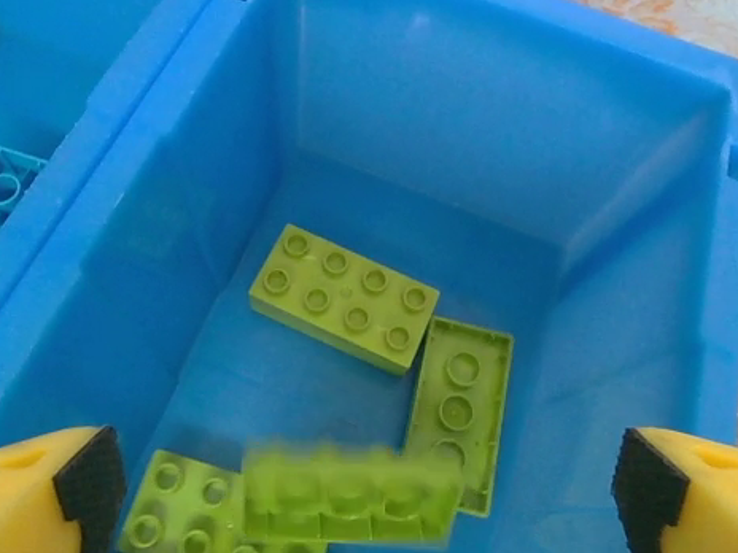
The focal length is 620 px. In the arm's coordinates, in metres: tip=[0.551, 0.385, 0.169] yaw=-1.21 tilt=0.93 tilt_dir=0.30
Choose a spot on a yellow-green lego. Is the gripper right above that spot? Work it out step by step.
Yellow-green lego: pixel (320, 288)
Spot straight below the gripper: (335, 506)
Offset right in the image ≈ -0.008 m
Offset up in the image ≈ 0.072 m
Image right, in the arm's axes = (cos(yaw), sin(yaw)) = (cos(-1.21), sin(-1.21)) = (0.353, -0.936)
Image up, in the arm's axes = (-sin(yaw), cos(yaw)) = (0.936, 0.353)
Move = offset right × image right + offset up × image up = -0.008 × (0.353, -0.936) + 0.072 × (0.936, 0.353) = (0.065, 0.033) m
Goal = tip + move = (0.551, 0.385) + (0.065, 0.033) = (0.616, 0.418) m
Distance to move = √(0.065² + 0.033²) = 0.073 m
Lined up (within 0.02 m)? 0.073 ≥ 0.02, so no
